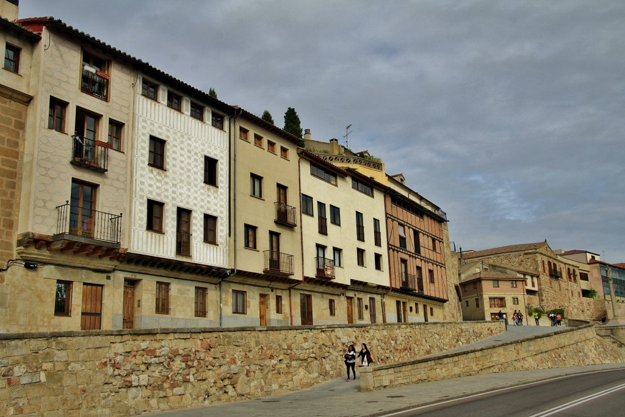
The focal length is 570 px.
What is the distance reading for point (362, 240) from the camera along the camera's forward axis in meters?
40.2

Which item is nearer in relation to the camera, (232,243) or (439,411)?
(439,411)

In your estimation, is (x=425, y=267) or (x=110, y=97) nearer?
(x=110, y=97)

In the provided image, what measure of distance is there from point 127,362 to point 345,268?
2172 centimetres

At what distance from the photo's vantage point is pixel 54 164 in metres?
21.1

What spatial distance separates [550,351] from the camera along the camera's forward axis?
136ft

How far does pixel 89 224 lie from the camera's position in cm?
2180

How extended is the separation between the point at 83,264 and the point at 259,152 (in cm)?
1290

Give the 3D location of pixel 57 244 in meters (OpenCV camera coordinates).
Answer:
(-9.05, 1.28, 20.27)

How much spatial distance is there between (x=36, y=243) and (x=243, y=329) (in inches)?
316

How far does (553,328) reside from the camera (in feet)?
172

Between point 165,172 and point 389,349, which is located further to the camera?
point 389,349

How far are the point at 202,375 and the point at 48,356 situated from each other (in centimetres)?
565

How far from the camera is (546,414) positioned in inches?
561

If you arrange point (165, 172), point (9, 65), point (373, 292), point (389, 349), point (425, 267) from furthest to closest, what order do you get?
point (425, 267) → point (373, 292) → point (389, 349) → point (165, 172) → point (9, 65)

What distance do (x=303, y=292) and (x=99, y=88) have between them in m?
16.2

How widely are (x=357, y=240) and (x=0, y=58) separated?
2505 cm

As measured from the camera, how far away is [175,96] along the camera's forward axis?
27062 mm

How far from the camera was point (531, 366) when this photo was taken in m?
37.8

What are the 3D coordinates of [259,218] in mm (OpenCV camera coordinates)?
(-2838, 525, 30688)

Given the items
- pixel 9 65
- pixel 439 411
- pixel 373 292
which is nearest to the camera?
pixel 439 411

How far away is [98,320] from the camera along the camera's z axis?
2164 centimetres

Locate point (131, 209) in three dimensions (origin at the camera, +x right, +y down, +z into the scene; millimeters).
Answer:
(-7480, 50, 23594)
